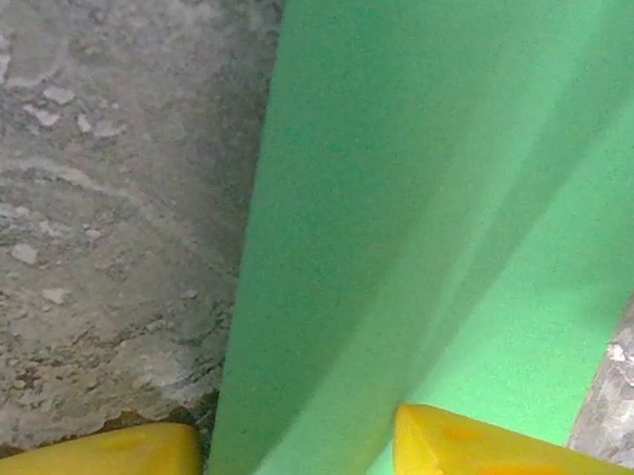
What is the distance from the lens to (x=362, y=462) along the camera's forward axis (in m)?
0.098

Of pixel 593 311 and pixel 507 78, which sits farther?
pixel 593 311

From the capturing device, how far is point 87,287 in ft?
0.229

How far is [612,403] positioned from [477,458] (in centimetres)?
8.3

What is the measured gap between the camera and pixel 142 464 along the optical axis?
0.232 ft

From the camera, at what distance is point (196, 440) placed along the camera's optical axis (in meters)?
0.088

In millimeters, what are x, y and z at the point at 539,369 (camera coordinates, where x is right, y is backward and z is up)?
(44, -113, -26)

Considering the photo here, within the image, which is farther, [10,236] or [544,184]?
[544,184]

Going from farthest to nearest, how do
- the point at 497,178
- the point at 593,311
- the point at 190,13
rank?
1. the point at 593,311
2. the point at 497,178
3. the point at 190,13

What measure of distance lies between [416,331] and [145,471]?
4.6cm

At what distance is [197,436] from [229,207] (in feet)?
0.130

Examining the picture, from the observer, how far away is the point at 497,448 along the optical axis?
7.5 cm

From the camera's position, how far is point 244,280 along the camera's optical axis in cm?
7.6

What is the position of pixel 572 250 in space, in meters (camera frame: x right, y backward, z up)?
(0.045, -0.102, -0.002)

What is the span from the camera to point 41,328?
70mm

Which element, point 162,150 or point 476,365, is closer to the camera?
point 162,150

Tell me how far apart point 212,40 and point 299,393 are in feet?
0.174

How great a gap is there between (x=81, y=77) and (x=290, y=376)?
5.1 centimetres

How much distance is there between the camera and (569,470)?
0.070 metres

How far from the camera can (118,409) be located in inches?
3.15

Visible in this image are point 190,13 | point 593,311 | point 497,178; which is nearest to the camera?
point 190,13

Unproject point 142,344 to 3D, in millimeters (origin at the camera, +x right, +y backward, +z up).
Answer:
(-25, -77, -15)

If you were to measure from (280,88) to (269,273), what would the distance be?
2.5 cm
